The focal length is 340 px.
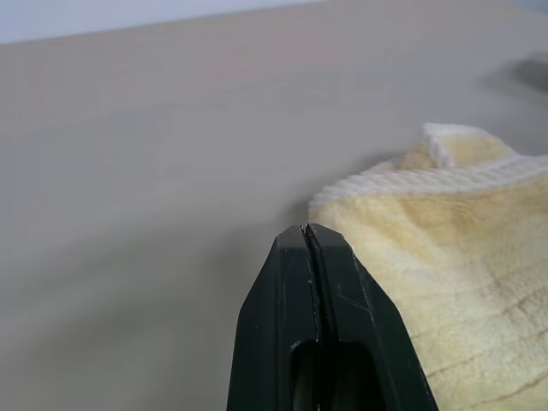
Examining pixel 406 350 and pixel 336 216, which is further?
pixel 336 216

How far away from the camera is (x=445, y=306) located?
12.6 cm

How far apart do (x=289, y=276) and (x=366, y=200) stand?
0.081m

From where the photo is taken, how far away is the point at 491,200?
15.2 cm

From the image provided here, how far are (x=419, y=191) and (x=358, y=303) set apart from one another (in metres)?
0.097

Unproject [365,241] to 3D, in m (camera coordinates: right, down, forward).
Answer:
(0.036, 0.014, 0.133)

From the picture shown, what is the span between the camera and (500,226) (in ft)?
0.500

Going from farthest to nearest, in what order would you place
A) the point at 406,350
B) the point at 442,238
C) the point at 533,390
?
the point at 442,238
the point at 533,390
the point at 406,350

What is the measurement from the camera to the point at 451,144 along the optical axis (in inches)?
6.53

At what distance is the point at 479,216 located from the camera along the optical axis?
15.1cm

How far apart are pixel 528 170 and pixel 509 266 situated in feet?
0.163

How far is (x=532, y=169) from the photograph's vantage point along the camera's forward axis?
159 mm

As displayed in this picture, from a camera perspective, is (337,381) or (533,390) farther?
(533,390)

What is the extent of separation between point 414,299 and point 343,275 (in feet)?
0.232

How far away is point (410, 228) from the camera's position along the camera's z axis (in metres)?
0.144

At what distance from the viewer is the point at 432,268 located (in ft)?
0.452

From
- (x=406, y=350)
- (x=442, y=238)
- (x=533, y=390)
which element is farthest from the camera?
(x=442, y=238)

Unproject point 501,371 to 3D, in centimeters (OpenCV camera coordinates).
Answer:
(7.5, 5.4, 11.0)

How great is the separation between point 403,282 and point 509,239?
0.062m

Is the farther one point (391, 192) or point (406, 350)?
point (391, 192)

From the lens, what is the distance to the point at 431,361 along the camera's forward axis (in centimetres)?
11.0

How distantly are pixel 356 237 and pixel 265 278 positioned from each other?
7.1cm

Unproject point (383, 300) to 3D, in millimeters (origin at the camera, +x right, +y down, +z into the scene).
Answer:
(21, 18, 66)
